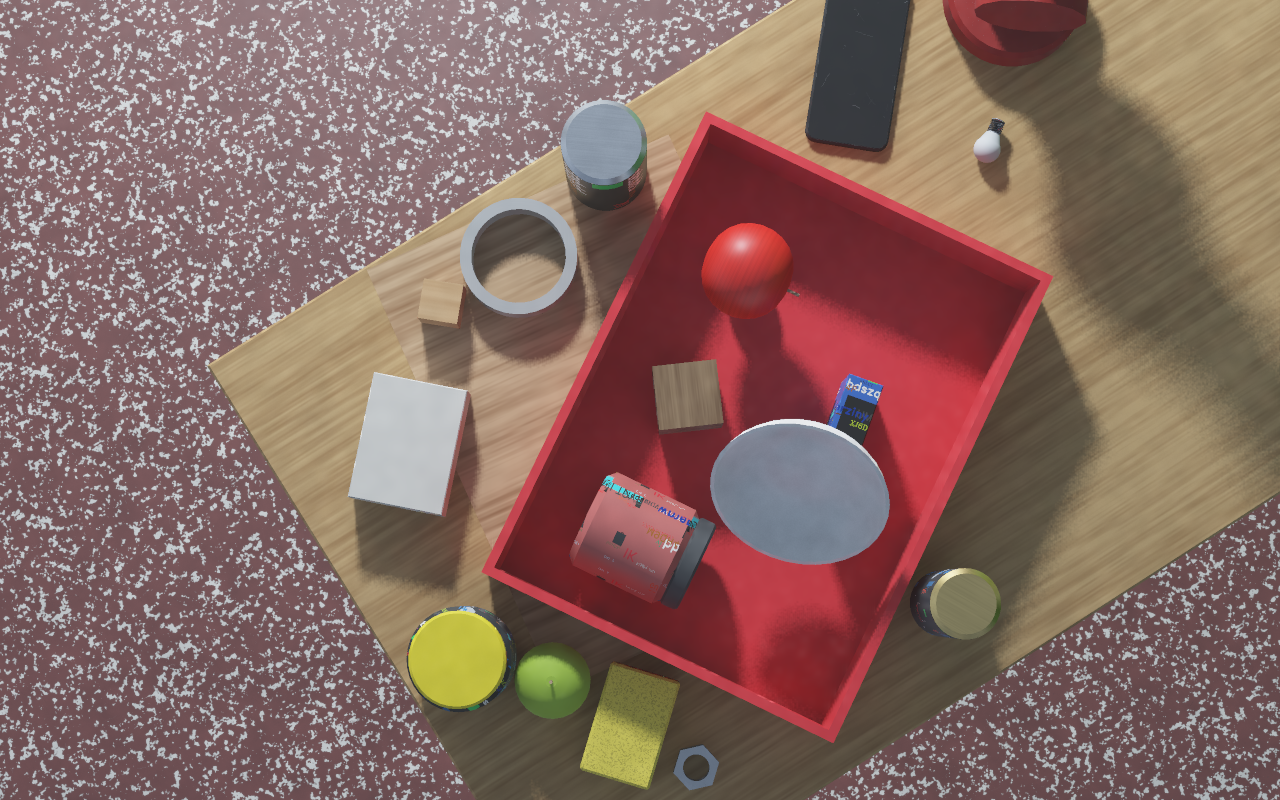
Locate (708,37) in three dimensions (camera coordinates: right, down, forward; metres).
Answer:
(0.085, -0.448, 2.766)

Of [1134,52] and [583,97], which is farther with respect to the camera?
[583,97]

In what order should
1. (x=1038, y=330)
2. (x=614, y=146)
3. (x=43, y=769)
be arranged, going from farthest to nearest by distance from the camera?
(x=43, y=769) > (x=1038, y=330) > (x=614, y=146)

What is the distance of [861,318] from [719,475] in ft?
0.65

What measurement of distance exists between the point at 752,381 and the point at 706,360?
65 mm

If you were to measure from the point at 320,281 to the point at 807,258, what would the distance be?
106.2 centimetres

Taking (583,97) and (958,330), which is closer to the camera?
(958,330)

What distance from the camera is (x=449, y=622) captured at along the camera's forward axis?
1.70 m

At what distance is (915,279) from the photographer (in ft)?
5.96

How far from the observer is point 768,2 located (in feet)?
9.09

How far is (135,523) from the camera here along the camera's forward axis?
2.71 metres

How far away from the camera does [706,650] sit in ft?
5.87

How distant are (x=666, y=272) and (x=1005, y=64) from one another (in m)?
0.32

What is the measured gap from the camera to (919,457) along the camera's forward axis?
1804mm

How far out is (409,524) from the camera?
1802 mm

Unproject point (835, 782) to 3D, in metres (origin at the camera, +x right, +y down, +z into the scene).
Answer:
(0.234, 0.459, 2.686)

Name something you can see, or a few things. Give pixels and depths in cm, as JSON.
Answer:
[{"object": "nut", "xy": [703, 780], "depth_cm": 176.7}, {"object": "sponge", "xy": [630, 725], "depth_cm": 175.2}]

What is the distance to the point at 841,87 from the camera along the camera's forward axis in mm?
1825
